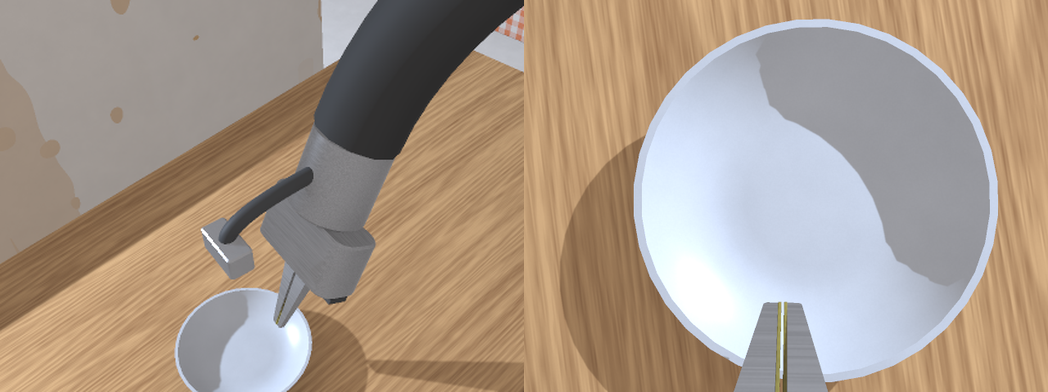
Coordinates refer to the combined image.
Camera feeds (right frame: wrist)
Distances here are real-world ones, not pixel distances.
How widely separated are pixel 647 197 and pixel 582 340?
0.076 metres

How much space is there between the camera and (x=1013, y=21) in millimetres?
159

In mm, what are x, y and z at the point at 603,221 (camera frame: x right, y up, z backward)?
(-80, -11, -161)

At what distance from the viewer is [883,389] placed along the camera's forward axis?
157mm

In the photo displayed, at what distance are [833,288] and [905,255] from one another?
0.033 metres

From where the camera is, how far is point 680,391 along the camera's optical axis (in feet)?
0.520

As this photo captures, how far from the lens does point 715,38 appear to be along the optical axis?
16.1cm

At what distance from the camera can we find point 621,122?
0.530ft

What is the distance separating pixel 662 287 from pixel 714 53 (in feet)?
0.293

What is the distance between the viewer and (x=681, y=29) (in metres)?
0.162

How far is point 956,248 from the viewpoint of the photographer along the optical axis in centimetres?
14.1

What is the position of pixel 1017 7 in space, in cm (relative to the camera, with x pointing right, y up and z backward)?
(10.0, 8.2, -15.9)

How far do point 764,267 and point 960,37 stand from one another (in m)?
0.131

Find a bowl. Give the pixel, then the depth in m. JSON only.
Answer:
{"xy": [817, 195], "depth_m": 0.155}

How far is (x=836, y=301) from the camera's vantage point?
0.152 meters
